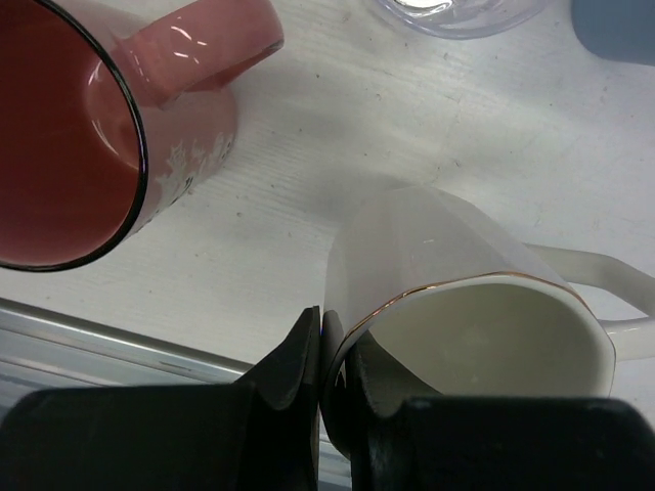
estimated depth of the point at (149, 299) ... 272 mm
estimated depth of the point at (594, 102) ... 217 mm
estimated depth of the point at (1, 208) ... 142 mm
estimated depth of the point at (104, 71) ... 209 mm
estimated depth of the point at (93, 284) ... 268 mm
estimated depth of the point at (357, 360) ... 90 mm
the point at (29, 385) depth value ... 295 mm
